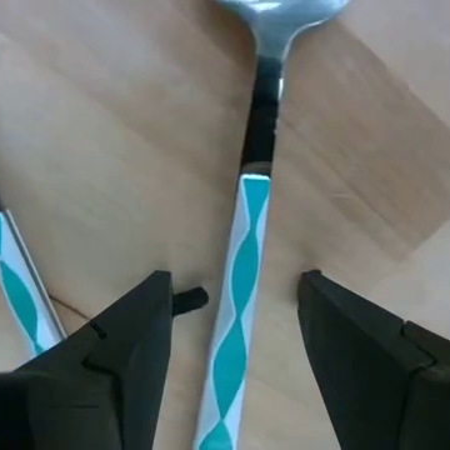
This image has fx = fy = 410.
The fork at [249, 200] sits 30 mm from the gripper's fingertips.
